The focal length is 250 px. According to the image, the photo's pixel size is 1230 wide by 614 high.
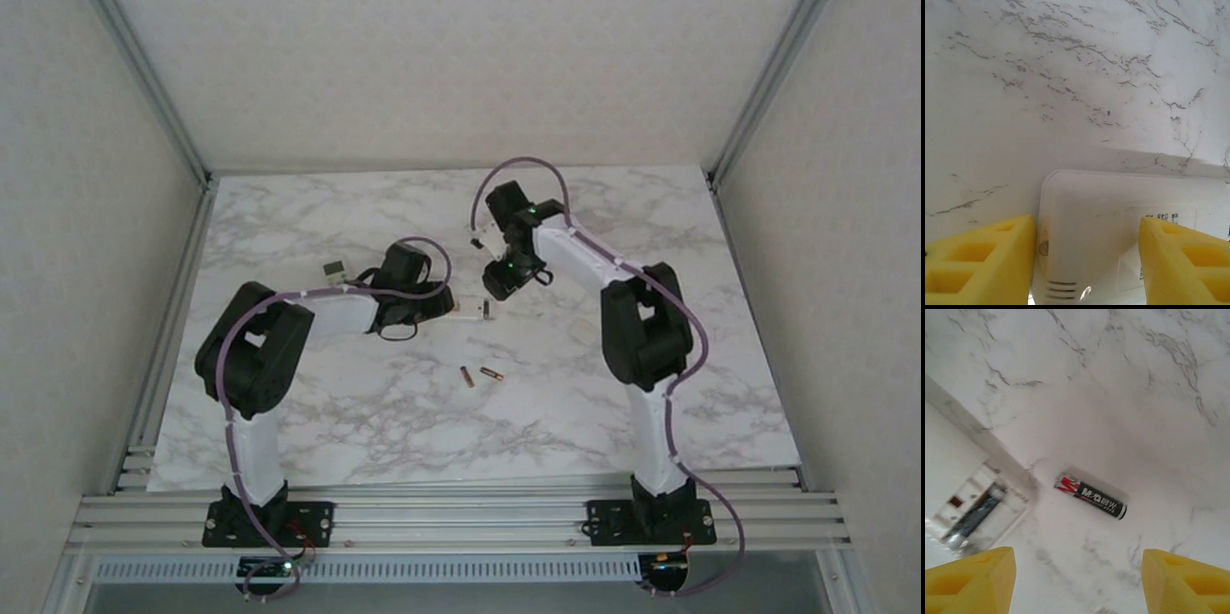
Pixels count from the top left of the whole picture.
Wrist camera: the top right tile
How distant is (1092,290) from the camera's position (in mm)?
87

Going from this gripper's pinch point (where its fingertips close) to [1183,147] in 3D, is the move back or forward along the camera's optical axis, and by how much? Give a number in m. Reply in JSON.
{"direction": "forward", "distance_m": 0.034}

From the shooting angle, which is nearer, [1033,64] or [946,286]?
[946,286]

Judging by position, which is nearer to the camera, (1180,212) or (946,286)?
(946,286)

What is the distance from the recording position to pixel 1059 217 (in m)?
0.084

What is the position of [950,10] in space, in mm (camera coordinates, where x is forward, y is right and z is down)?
(80, -41, -45)

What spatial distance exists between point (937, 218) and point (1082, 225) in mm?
47

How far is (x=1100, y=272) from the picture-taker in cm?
8.8

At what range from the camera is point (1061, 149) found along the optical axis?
9.9 centimetres

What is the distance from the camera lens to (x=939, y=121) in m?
0.080

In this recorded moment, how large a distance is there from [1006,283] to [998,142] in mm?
45

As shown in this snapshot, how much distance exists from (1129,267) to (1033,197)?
0.045m

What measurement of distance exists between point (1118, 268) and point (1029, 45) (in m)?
0.089

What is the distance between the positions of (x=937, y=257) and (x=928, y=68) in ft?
0.182

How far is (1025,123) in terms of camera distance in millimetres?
92

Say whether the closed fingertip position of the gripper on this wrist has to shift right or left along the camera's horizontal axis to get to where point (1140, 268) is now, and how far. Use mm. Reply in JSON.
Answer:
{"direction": "right", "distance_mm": 20}

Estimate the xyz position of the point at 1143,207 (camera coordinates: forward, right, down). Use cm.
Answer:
(9.6, 2.6, 2.1)

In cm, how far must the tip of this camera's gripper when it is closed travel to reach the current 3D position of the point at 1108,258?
1.3

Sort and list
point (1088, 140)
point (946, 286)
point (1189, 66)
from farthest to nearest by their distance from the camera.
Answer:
point (1189, 66)
point (1088, 140)
point (946, 286)

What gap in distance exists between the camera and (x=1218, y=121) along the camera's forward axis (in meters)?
0.141

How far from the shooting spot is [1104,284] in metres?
0.089

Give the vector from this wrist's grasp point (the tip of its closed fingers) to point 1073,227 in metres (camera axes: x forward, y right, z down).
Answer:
(-0.011, -0.006, -0.004)

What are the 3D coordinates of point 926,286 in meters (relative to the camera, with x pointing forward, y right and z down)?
(0.057, -0.034, 0.030)

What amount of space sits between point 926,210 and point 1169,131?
10.8cm

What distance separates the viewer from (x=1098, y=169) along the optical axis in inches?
4.21

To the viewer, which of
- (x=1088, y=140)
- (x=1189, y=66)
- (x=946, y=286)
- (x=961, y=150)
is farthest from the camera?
(x=1189, y=66)

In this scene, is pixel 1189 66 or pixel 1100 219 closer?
pixel 1100 219
